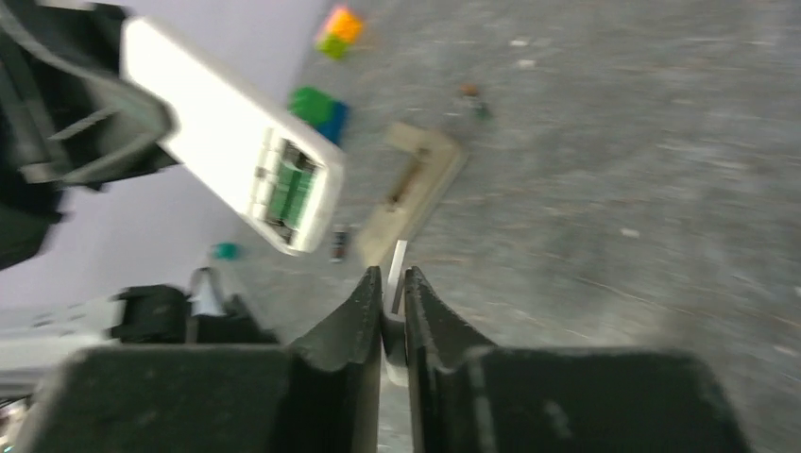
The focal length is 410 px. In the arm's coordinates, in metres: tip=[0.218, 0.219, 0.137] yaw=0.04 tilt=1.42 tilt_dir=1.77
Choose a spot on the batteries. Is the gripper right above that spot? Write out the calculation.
Batteries: at (289, 192)
Going straight down, the gripper lands at: (566, 327)
Gap right in the image: about -0.032 m
Gap up in the image: about 0.037 m
Image right, in the arm's axes = (cos(yaw), sin(yaw)) = (cos(0.04), sin(0.04)) = (0.999, 0.040)
Image up, in the arm's axes = (-sin(yaw), cos(yaw)) = (-0.040, 0.999)
Move = gap right * image right + gap up * image up = -0.032 * (0.999, 0.040) + 0.037 * (-0.040, 0.999) = (-0.033, 0.036) m
Goal = tip + move = (0.218, 0.219) + (-0.033, 0.036) = (0.185, 0.255) m
Distance to move = sqrt((-0.033)^2 + 0.036^2) = 0.049 m
Lined up (within 0.02 m)? 0.049 >= 0.02, so no
